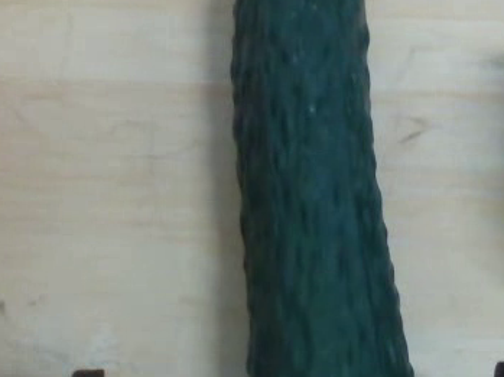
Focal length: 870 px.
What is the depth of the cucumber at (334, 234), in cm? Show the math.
Actual size ≈ 3.5 cm
Opposite edges: (243, 241), (386, 231)
Size in pixels = √((386 - 243)² + (241 - 231)²) = 143 px
Depth = focal length · actual size / size in pixels = 870 · 3.5 / 143 = 21.3 cm
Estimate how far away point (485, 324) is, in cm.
23.8
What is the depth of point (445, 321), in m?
0.238
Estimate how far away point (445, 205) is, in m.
0.249
